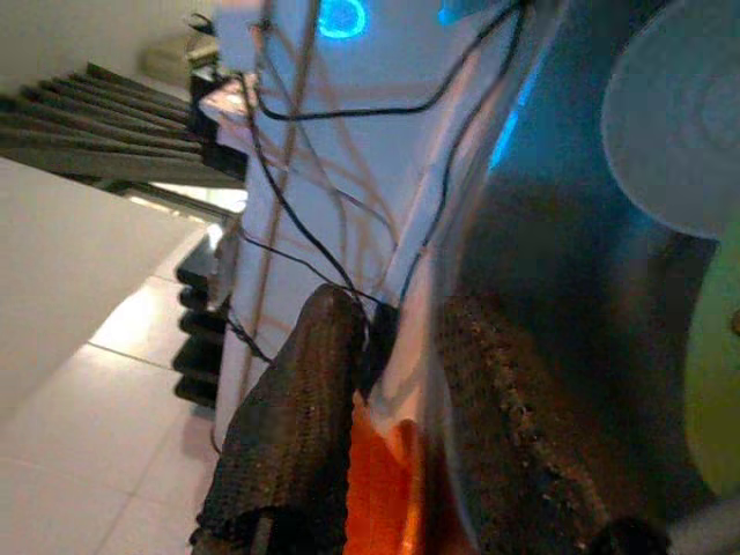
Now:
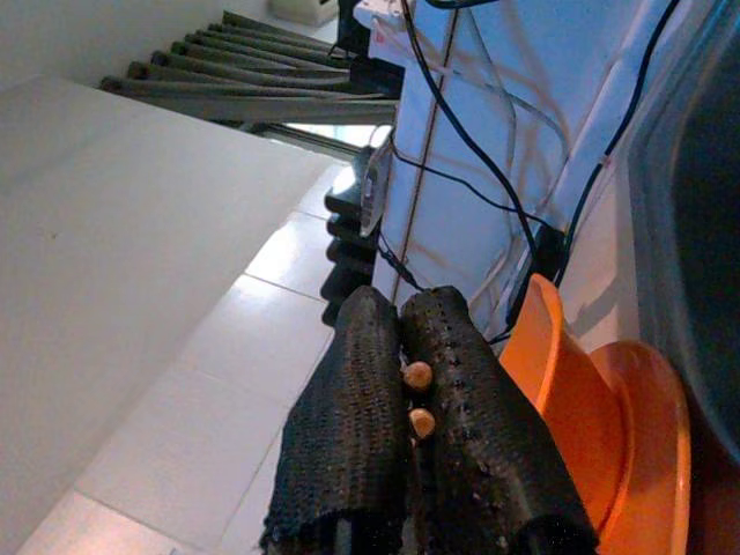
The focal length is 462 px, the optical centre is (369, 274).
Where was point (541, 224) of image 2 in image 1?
[376, 303]
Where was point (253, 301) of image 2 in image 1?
[96, 373]
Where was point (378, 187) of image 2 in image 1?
[224, 266]
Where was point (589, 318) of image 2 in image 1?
[403, 394]
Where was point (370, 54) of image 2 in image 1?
[218, 141]
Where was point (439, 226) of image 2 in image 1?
[287, 301]
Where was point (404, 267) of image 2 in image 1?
[253, 342]
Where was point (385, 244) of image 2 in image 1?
[235, 318]
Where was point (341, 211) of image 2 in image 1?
[193, 283]
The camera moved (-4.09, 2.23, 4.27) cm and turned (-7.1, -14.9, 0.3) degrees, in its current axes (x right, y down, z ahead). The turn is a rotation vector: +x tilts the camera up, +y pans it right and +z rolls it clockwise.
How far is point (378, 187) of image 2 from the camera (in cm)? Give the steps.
Match in image 1: (224, 266)
Lens distortion: small
Without the rotation = (224, 266) rotated by (7.1, 14.9, -0.3) degrees = (348, 210)
Disparity in x = 348 - 378 = -30 px
Pixels from centre = 348 - 369 = -21 px
Depth = (focal length * move right - pixels from centre * move ahead) / disparity = (462 * (-4.09) - (-21) * 4.27) / (-30) = (-1889.58 - (-89.67)) / (-30) = -1799.91 / (-30) = 60.0 cm
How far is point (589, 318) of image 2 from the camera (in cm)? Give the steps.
Match in image 1: (403, 394)
Lens distortion: small
Without the rotation = (403, 394) rotated by (7.1, 14.9, -0.3) degrees = (527, 339)
Disparity in x = 527 - 589 = -62 px
Pixels from centre = 527 - 369 = 158 px
Depth = (focal length * move right - pixels from centre * move ahead) / disparity = (462 * (-4.09) - 158 * 4.27) / (-62) = (-1889.58 - 674.66) / (-62) = -2564.24 / (-62) = 41.4 cm
